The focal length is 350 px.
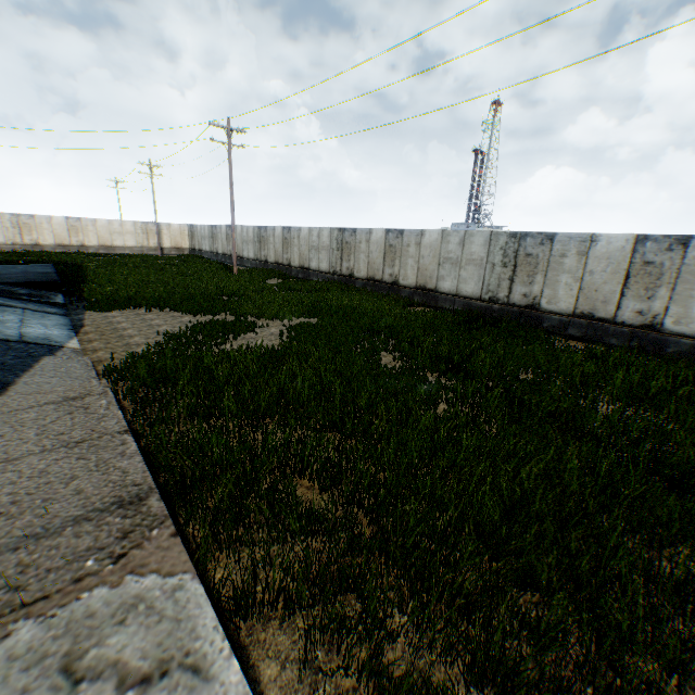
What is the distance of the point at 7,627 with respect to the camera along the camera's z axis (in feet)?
7.37

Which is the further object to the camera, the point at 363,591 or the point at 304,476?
the point at 304,476

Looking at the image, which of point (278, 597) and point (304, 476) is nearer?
point (278, 597)

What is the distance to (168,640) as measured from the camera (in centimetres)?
222

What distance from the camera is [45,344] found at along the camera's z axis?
8.77 m

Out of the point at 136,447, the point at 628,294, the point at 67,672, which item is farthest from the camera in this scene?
the point at 628,294

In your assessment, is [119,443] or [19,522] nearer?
[19,522]

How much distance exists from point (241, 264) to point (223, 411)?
30.1 meters

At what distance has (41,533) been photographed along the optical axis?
2.93 metres

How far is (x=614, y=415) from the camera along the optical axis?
6793mm

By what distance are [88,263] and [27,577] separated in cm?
2937

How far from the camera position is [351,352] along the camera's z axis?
945 cm

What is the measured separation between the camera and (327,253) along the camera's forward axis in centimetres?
2312

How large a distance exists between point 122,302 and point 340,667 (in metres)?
14.9

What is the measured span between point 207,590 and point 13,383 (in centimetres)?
572

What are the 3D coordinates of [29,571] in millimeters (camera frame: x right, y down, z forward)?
(-2383, 1683, 2607)

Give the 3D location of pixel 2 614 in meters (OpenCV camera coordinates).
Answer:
(-2.30, 1.78, 2.32)

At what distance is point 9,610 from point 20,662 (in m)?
0.44

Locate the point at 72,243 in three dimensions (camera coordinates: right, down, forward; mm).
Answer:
(-29063, -10949, 36688)

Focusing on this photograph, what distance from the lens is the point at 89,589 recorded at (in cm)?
251

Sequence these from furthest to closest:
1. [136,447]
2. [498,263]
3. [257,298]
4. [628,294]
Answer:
[257,298]
[498,263]
[628,294]
[136,447]

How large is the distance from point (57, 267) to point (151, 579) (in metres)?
26.0

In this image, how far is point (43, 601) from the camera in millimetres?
2412
